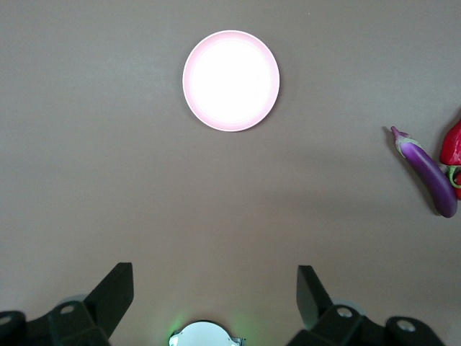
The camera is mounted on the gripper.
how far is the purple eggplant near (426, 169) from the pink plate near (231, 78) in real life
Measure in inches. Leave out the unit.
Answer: 17.8
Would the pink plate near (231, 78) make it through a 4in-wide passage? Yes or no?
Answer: no
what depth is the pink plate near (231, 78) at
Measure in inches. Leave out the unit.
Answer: 23.0
